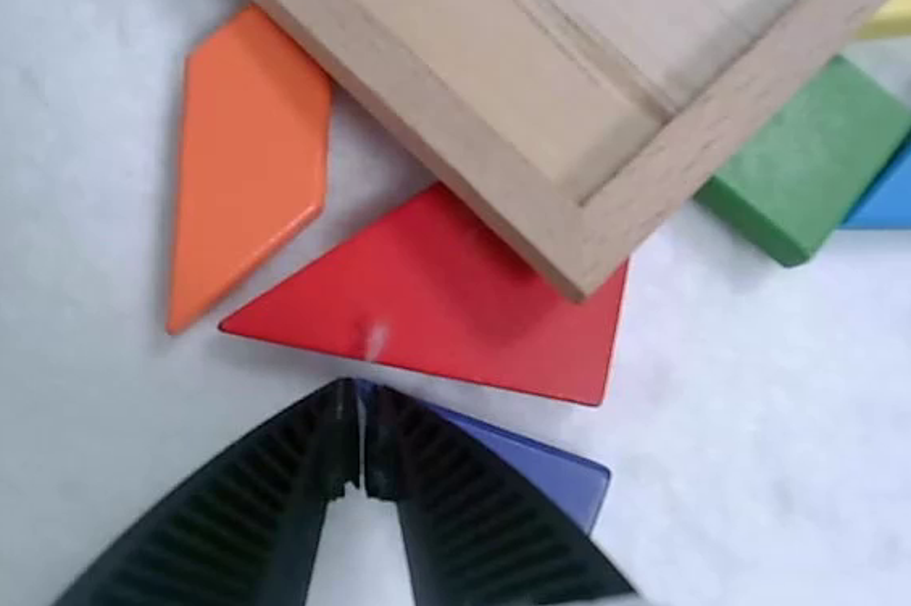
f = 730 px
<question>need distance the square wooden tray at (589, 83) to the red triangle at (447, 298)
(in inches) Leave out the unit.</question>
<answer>2</answer>
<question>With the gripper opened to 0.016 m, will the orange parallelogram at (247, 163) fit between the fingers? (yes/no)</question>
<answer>No</answer>
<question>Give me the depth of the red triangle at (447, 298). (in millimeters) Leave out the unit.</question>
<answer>136</answer>
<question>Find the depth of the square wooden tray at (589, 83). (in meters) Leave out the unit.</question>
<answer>0.13</answer>
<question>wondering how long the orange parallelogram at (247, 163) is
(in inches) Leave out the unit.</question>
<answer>2</answer>
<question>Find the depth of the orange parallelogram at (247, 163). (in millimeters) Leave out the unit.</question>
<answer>135</answer>
